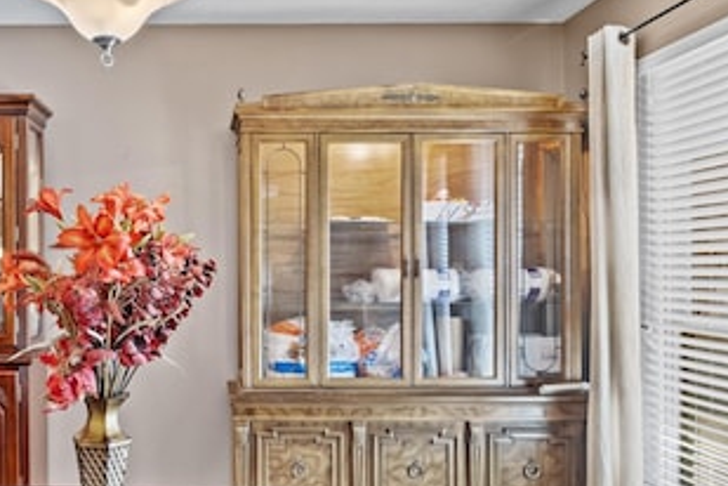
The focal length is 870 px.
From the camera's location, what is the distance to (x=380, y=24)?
4.58 m

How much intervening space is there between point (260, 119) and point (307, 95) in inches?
9.7

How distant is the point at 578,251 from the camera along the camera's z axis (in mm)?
4196

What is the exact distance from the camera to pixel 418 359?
4.08 meters

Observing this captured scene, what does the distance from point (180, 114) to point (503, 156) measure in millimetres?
1585

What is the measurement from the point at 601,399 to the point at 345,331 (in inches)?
44.1

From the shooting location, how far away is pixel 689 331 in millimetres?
3663

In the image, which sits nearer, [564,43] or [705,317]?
[705,317]

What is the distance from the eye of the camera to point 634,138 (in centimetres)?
385

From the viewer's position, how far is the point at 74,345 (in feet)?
6.87

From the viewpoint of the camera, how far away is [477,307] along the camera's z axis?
418cm

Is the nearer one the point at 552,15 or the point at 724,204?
the point at 724,204

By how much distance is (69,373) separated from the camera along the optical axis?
2.06 metres

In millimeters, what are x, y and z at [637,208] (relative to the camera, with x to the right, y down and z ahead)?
(1108, -134, 3900)

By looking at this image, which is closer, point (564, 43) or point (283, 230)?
point (283, 230)

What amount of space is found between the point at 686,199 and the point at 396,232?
1.17 meters

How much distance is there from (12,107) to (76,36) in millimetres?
665

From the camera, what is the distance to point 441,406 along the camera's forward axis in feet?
13.2

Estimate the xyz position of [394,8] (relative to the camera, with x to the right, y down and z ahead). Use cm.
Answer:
(13, -112, 434)

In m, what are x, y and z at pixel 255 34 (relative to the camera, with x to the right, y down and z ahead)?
(-0.56, -1.06, 4.48)

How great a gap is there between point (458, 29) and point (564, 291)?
1457mm
